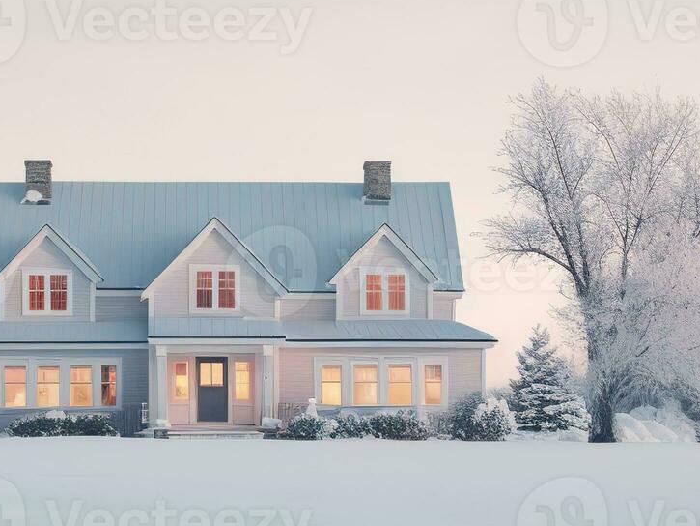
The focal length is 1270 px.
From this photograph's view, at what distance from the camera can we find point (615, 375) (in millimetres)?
35766

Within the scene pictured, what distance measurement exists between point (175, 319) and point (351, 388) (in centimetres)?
552

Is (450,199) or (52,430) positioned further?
(450,199)

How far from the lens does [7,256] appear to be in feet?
127

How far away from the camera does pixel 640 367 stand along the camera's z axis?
3503 centimetres

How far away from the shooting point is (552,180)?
3695 cm

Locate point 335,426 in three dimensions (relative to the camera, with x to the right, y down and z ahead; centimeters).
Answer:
(-41, 439, 3434)

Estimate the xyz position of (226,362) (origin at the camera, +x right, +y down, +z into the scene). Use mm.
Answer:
(-3597, 2881, 36854)

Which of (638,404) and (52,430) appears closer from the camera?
(52,430)

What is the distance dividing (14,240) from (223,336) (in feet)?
27.2

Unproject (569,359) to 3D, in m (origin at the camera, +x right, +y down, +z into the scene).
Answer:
(6.15, 2.72, 37.15)

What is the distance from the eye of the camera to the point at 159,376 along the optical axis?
3557 centimetres

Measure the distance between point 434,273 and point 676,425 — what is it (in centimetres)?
807

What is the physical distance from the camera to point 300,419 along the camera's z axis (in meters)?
33.9

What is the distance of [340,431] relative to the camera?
34416 mm

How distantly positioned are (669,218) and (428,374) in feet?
26.2

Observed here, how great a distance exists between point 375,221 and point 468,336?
5.68 m

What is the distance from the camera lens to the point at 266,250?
39.9 meters

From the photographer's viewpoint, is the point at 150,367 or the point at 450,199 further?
the point at 450,199

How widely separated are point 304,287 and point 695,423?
11.8 metres

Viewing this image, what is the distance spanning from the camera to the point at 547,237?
122ft
